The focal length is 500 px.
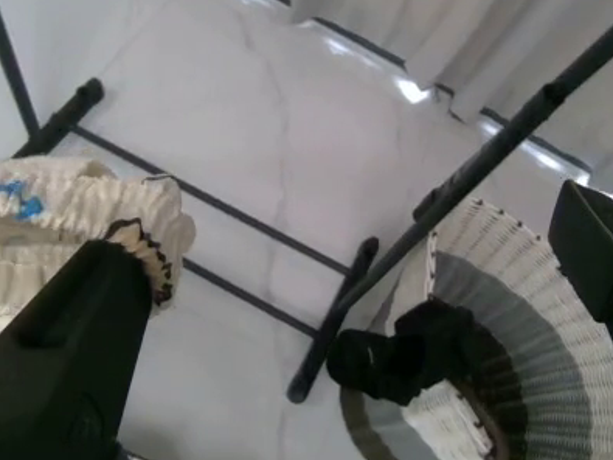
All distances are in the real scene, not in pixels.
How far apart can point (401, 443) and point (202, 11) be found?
1164mm

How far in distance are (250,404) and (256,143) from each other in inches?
23.68

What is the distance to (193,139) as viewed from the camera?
1.19m

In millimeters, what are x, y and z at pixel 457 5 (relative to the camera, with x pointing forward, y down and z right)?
(1253, -581, 389)

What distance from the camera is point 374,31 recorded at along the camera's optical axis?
1427mm

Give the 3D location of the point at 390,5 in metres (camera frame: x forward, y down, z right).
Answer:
(1.347, -0.620, 0.231)

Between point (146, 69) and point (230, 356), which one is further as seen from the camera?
point (146, 69)

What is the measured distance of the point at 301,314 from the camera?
1093 mm

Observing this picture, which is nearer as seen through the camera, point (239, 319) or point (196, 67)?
point (239, 319)

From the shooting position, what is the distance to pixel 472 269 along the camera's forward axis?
2.914 feet

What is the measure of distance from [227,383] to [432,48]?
3.317 feet

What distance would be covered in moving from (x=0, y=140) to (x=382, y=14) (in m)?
1.00

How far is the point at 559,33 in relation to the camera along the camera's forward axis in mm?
1180

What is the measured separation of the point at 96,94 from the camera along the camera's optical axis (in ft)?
3.72

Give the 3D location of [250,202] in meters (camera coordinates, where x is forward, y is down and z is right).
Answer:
(1.165, -0.064, -0.128)

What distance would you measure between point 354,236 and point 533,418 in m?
0.54

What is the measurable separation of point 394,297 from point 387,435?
0.823 feet

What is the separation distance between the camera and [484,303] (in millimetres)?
938

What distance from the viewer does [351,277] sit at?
1.14 meters

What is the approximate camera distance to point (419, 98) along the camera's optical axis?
4.756ft
